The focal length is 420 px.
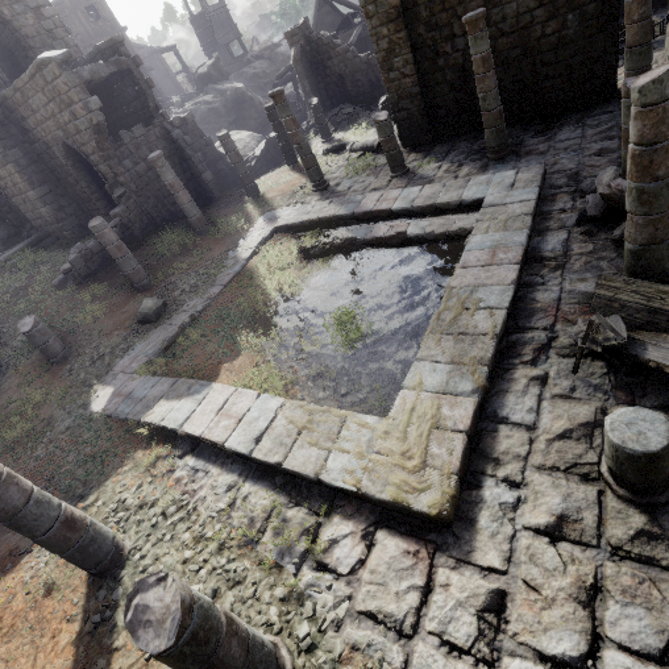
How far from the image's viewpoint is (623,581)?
176 inches

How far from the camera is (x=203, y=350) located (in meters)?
11.0

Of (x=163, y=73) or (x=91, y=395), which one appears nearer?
(x=91, y=395)

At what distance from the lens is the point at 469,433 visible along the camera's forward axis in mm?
6072

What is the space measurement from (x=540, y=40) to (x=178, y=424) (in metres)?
15.1

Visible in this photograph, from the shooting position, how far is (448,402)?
6510mm

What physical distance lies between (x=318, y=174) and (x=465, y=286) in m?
10.3

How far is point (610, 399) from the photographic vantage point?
5857 millimetres

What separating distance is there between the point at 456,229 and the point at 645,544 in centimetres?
831

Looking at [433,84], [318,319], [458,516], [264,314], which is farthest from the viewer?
[433,84]

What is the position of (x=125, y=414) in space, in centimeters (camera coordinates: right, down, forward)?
(-476, 179, 961)

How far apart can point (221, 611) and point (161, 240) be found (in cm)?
1474

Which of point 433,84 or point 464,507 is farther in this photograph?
point 433,84

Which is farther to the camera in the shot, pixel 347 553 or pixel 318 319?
pixel 318 319

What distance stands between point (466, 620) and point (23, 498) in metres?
5.73

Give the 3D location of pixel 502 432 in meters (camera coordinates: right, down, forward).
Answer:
(2.40, 1.39, 6.17)

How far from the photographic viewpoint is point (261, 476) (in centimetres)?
712

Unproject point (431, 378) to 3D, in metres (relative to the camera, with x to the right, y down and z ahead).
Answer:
(1.58, 0.70, 6.96)

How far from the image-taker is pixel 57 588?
6.75 metres

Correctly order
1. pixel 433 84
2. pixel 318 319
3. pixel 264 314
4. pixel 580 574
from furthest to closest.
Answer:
pixel 433 84 > pixel 264 314 > pixel 318 319 > pixel 580 574

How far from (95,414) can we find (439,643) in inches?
357

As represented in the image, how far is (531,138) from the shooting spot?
1313 centimetres

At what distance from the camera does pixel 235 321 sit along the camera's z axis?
456 inches
